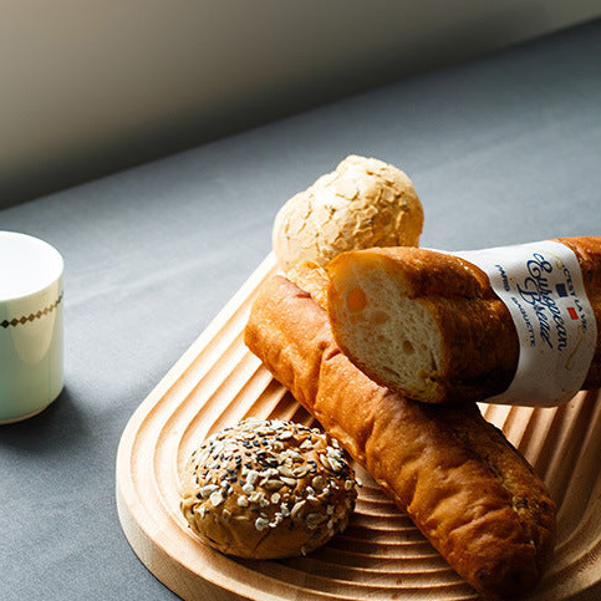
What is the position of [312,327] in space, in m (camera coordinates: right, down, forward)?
(0.01, 0.02, 0.96)

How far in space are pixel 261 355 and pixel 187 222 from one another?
1.12ft

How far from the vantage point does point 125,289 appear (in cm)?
118

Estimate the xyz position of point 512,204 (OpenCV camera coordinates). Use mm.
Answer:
(232, -105, 1353)

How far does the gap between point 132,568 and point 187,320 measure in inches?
13.4

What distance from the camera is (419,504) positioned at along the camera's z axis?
0.82 metres

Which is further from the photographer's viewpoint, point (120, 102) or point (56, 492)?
point (120, 102)

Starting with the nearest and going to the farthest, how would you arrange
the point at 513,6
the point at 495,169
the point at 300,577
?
the point at 300,577 < the point at 495,169 < the point at 513,6

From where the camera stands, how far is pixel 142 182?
4.47 feet

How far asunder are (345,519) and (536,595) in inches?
5.3

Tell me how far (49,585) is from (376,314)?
0.29m

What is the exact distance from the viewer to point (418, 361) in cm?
85

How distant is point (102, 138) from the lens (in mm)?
1462

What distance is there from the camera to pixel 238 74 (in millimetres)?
1561

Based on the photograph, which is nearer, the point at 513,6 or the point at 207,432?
the point at 207,432

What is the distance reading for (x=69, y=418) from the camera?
3.24ft

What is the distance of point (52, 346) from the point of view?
952 millimetres

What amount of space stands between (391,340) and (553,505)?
158 mm

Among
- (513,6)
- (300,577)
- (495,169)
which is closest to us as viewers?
(300,577)

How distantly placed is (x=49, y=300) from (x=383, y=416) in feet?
0.88

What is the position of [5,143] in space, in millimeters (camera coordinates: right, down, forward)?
(-335, -178, 1373)

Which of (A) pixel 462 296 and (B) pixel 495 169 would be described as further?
(B) pixel 495 169

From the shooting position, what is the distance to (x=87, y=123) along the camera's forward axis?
1.44 meters
